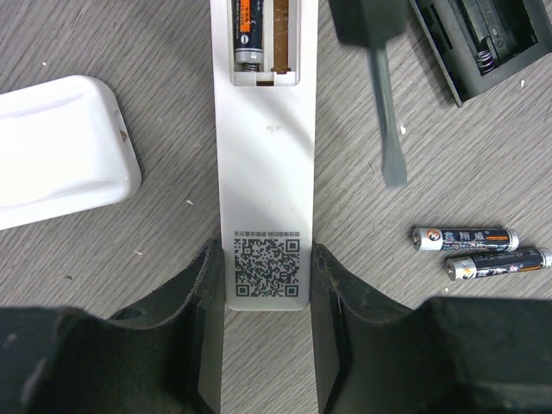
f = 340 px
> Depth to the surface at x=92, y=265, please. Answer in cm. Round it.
15 cm
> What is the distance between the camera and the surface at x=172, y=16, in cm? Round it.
13 cm
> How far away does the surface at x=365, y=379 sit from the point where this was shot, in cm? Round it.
6 cm
